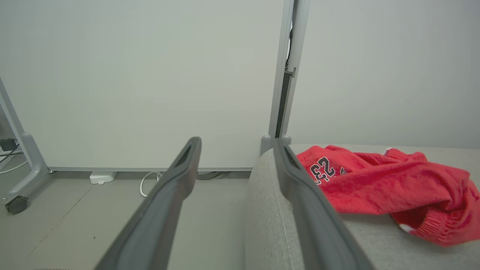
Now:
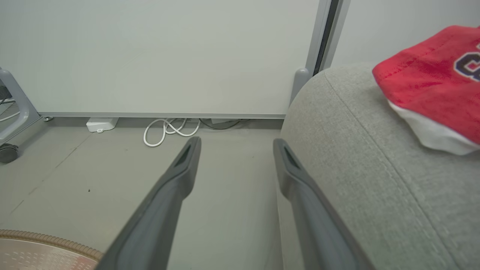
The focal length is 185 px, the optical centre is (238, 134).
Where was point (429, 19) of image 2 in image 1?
[350, 100]
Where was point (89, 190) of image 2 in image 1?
[94, 237]
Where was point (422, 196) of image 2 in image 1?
[285, 232]
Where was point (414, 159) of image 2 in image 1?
[287, 215]
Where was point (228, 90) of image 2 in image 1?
[211, 150]
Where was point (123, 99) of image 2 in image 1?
[125, 157]
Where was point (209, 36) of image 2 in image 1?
[197, 114]
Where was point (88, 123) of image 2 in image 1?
[91, 176]
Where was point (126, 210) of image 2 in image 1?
hidden
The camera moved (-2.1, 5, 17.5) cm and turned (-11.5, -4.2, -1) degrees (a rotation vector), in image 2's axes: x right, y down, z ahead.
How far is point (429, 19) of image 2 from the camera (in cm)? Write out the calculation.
Same point in image 1: (350, 100)
Lens distortion: too large to triangulate
Estimated depth ≈ 43.8 cm
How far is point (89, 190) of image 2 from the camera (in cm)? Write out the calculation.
Same point in image 1: (94, 237)
Lens distortion: too large to triangulate
Estimated depth ≈ 48.8 cm
